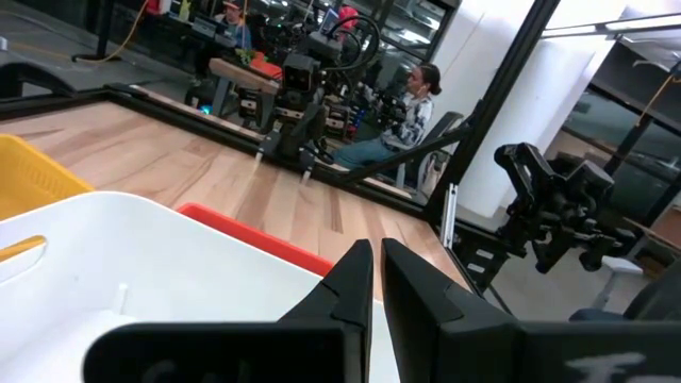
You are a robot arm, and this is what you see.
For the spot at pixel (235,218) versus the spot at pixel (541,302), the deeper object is the spot at pixel (541,302).
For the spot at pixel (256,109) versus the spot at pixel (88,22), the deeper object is the spot at pixel (88,22).
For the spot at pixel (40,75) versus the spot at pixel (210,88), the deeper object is the spot at pixel (210,88).
